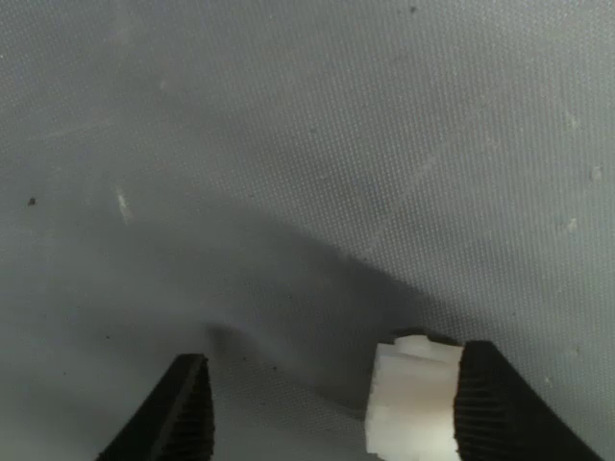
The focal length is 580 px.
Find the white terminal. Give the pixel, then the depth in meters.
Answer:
[413, 401], 0.124 meters

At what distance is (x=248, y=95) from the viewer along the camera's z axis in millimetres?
109

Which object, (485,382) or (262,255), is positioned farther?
(262,255)

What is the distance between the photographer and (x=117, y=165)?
11.9cm

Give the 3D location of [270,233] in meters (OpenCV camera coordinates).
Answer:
(-0.008, 0.001, 0.122)

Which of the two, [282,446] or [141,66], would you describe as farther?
[282,446]

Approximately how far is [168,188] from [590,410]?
0.342 ft

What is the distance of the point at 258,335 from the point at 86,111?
0.060 m

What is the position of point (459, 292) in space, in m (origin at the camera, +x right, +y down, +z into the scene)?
(0.032, 0.013, 0.122)

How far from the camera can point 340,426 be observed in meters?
0.142

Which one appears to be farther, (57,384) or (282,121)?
(57,384)

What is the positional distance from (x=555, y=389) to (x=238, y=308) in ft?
0.237

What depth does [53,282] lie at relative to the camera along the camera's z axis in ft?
0.440

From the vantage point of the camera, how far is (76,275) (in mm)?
132

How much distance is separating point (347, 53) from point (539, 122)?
0.036 metres

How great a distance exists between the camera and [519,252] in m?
0.116

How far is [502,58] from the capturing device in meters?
0.101

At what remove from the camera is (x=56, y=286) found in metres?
0.134
